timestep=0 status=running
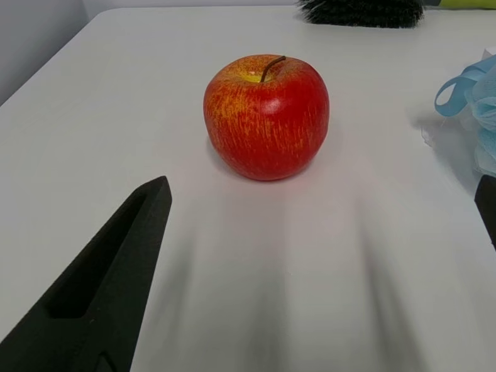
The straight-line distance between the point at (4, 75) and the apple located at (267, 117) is 30.7 cm.
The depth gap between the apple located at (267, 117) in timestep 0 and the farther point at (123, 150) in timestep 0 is 8.7 cm.
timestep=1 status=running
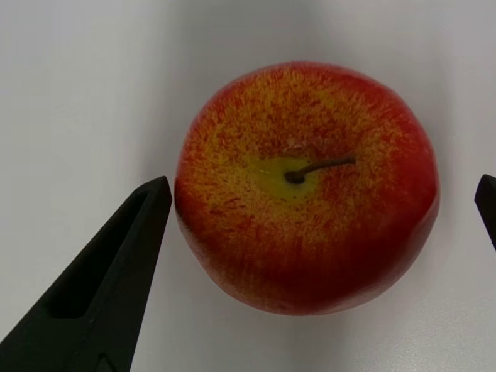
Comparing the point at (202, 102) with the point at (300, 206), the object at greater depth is the point at (202, 102).
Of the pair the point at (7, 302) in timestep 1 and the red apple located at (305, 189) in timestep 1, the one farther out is the point at (7, 302) in timestep 1.
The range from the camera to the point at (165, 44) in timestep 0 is 49.4 cm.
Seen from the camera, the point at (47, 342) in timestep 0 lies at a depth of 7.2 cm.
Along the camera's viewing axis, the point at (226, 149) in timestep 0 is 25.8 cm out.
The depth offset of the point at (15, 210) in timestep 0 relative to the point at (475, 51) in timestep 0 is -14.4 cm.
